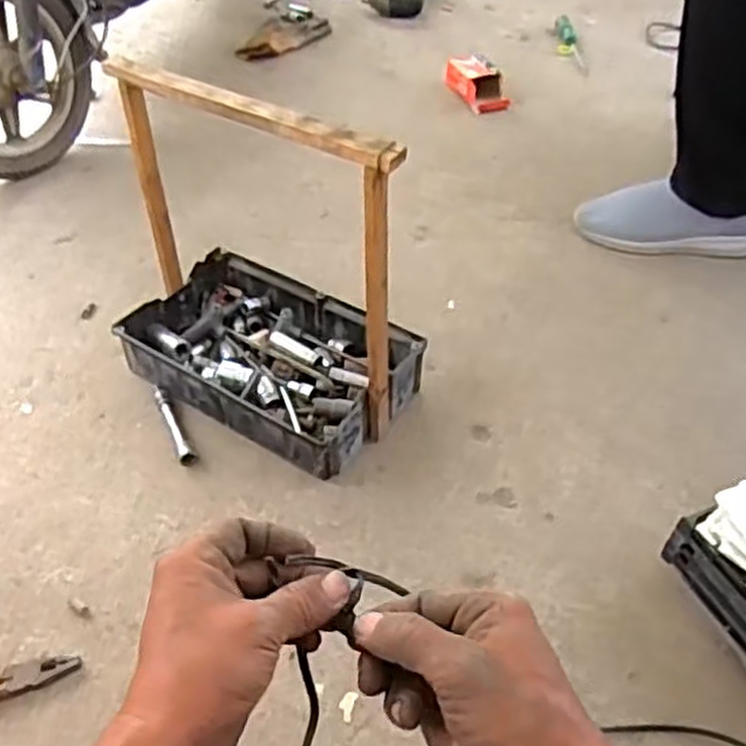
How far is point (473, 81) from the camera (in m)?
1.45
